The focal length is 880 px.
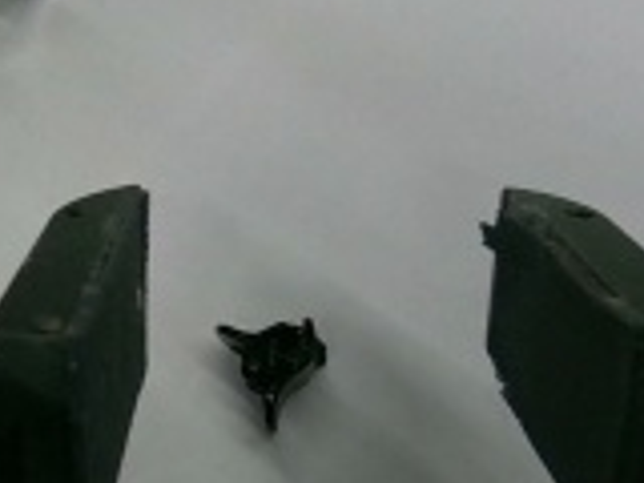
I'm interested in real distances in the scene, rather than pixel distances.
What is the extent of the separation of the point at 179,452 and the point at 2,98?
6.8 cm

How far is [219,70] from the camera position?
0.147 m

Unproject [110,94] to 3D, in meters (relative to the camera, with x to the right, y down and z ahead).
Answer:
(-0.036, -0.025, 0.146)

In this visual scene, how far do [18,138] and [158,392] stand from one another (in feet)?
0.163

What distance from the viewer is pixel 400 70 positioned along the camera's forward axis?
14.7cm

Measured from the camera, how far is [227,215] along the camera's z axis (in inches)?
5.43

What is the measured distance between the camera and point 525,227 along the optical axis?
9.0 centimetres

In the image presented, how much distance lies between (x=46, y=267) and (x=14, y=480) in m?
0.019

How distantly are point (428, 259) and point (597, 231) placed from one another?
4.9 centimetres

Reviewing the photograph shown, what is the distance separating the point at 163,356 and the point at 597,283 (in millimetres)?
72

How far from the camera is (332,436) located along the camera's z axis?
0.126 meters

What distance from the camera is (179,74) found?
147 mm

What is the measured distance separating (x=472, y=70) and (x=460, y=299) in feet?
0.131

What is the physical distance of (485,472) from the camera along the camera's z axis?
125mm

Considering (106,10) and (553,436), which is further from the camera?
(106,10)

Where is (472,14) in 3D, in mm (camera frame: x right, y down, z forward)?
(25, -39, 151)

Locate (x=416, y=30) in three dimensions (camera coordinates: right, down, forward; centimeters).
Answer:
(1.6, -3.6, 15.0)

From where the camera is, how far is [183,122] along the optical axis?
14.4 centimetres

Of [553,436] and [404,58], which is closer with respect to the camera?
[553,436]

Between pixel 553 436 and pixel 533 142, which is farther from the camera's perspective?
pixel 533 142

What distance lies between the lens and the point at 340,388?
12.9 cm
